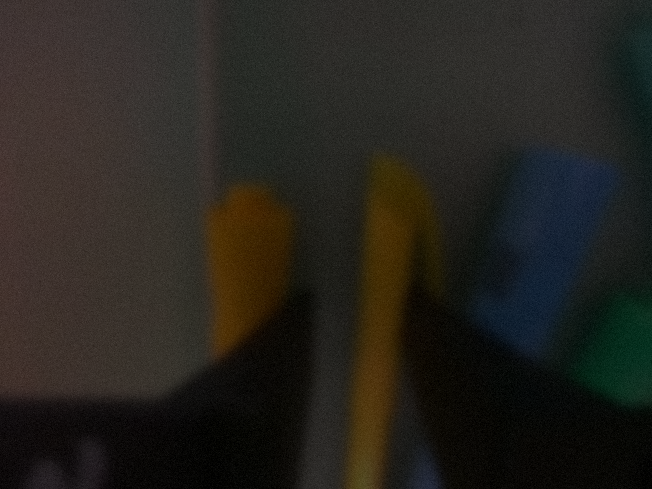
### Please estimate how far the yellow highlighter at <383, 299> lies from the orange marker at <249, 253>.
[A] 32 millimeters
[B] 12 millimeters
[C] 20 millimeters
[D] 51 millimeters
A

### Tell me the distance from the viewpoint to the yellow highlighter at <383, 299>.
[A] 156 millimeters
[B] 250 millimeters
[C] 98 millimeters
C

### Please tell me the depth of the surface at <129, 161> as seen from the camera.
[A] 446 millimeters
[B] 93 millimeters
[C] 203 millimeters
B

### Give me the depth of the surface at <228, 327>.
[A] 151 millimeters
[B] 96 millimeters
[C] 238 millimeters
B

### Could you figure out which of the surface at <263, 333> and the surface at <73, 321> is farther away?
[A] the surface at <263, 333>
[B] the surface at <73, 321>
B

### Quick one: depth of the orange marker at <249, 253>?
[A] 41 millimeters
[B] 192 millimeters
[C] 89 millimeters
C

